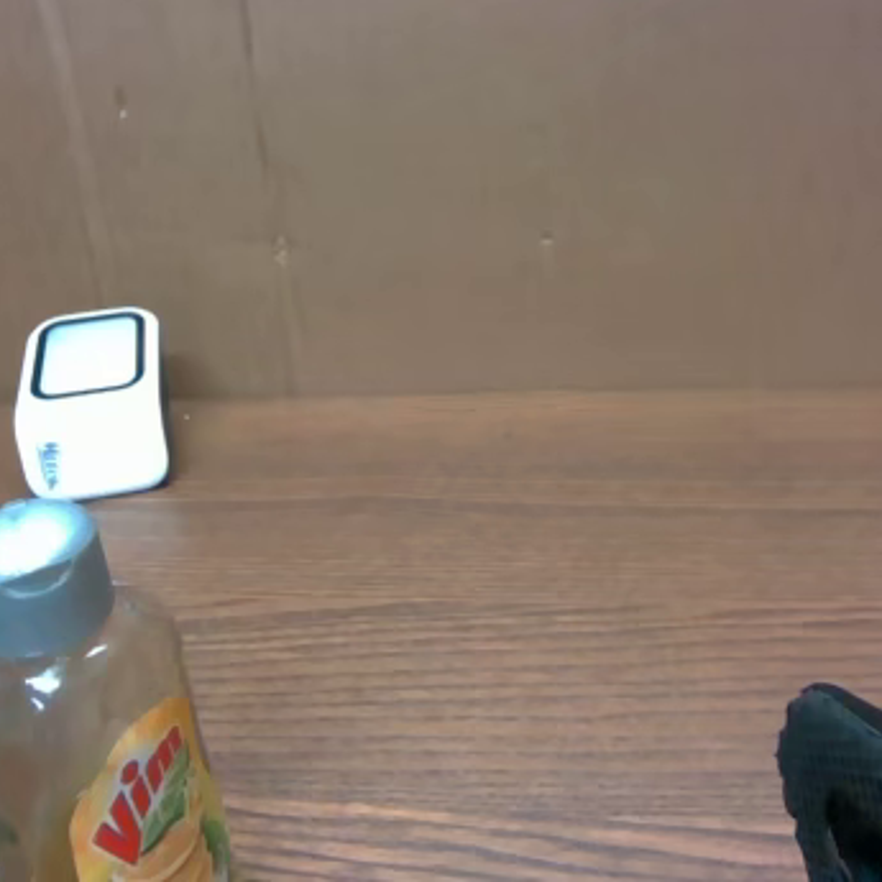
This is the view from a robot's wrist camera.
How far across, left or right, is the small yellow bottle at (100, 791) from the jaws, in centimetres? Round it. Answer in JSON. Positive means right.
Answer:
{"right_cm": -7}
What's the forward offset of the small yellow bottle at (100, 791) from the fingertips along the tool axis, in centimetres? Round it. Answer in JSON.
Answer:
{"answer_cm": 7}
